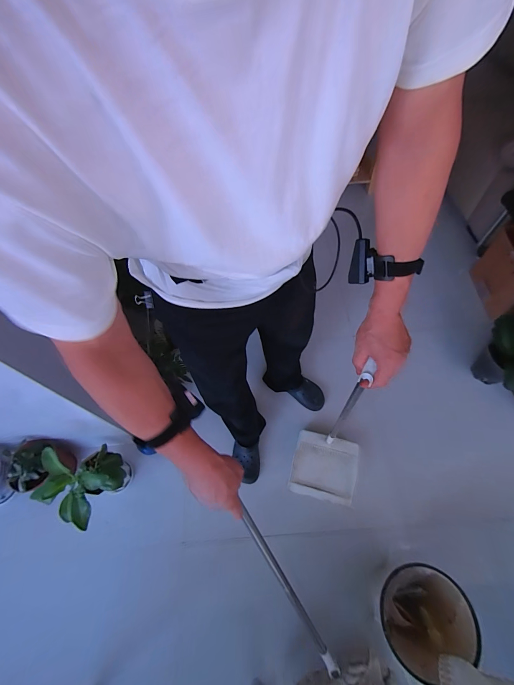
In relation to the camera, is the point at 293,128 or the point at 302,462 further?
the point at 302,462

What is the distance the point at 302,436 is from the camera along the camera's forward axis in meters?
1.18

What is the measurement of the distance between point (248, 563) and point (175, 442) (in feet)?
3.30

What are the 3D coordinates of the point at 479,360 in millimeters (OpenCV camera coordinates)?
(969, 77, 1295)

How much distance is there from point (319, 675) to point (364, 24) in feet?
4.06

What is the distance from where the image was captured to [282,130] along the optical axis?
0.22 meters

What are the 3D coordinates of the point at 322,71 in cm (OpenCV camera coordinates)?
(4.4, -18.4, 20.2)

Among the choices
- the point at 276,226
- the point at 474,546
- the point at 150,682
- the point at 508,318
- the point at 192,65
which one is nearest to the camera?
the point at 192,65

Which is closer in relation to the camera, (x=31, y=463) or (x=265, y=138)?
(x=265, y=138)

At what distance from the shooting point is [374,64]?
0.22 metres

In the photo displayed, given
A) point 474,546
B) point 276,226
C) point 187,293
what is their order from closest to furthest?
point 276,226 < point 187,293 < point 474,546

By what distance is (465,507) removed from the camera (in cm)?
113.3

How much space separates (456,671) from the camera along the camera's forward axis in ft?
1.81

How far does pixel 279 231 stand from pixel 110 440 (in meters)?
1.21

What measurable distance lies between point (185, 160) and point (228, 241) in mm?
96

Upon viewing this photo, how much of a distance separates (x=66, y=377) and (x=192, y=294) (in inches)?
20.12

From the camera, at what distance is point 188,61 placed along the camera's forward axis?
159mm

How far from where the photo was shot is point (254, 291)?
517mm

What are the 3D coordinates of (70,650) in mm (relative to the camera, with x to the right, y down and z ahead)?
(-734, 1211, 1172)

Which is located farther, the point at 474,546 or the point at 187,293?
the point at 474,546

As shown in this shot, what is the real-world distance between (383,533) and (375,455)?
0.908 feet

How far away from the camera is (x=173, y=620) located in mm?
1013

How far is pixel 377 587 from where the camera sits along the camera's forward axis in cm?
98.0
